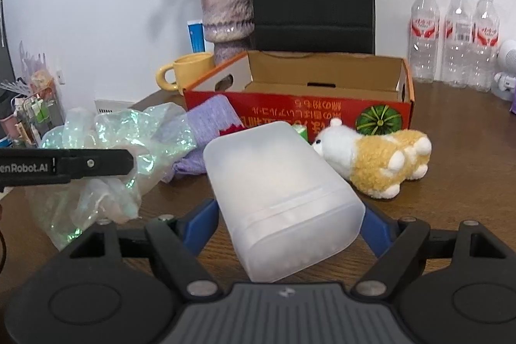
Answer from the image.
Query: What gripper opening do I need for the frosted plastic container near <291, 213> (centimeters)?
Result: That'd be about 5.4 centimeters.
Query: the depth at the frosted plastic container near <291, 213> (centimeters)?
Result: 11.3 centimeters from the camera.
